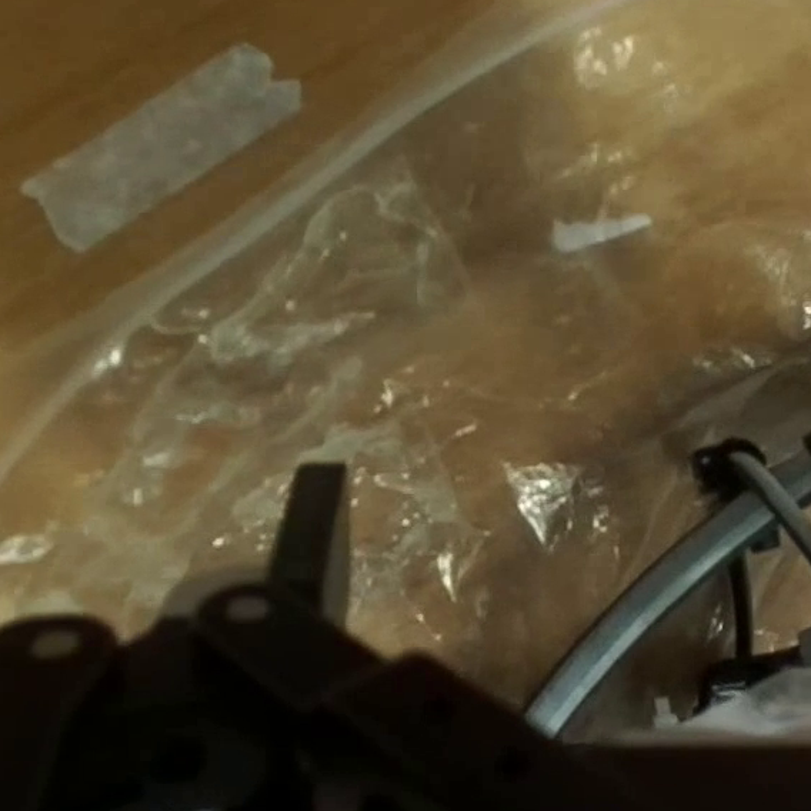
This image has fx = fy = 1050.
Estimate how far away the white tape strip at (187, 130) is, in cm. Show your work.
Actual size ≈ 4.0 cm
Endpoints: (49, 220), (270, 76)
Size in the image = √((270 − 49)² + (220 − 76)²) = 264 px
Distance = focal length × actual size ÷ size in the image = 1050 × 4.0 ÷ 264 = 15.9 cm
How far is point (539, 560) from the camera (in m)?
0.218
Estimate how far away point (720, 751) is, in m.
0.094
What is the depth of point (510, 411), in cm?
20.1
